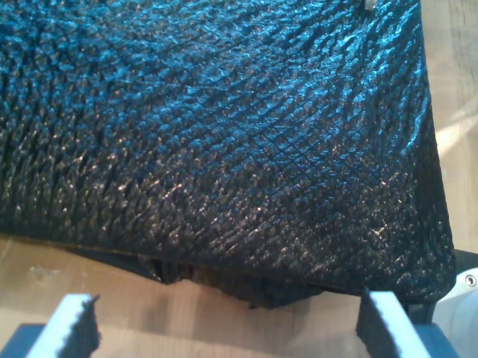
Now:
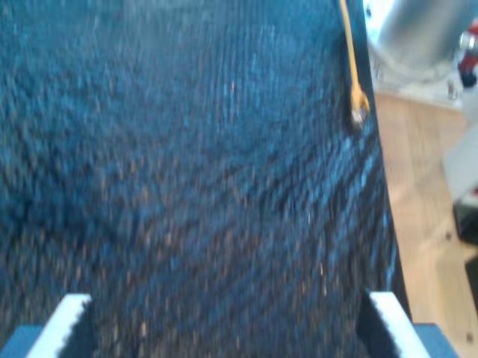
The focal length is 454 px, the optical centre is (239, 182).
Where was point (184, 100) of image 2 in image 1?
out of view
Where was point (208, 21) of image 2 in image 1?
out of view
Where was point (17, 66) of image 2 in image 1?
out of view
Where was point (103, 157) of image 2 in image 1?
out of view
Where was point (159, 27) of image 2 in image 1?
out of view
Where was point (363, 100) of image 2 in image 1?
out of view
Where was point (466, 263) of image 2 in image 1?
out of view
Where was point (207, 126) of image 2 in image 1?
out of view
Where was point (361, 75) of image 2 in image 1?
out of view
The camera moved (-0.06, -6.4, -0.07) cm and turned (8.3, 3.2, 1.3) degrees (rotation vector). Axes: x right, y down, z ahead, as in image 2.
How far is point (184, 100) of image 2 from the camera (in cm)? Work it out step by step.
Same point in image 1: out of view, so can't triangulate
Depth by eye ≈ 35.0 cm
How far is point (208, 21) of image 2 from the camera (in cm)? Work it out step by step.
Same point in image 1: out of view, so can't triangulate
Depth by eye ≈ 42.0 cm
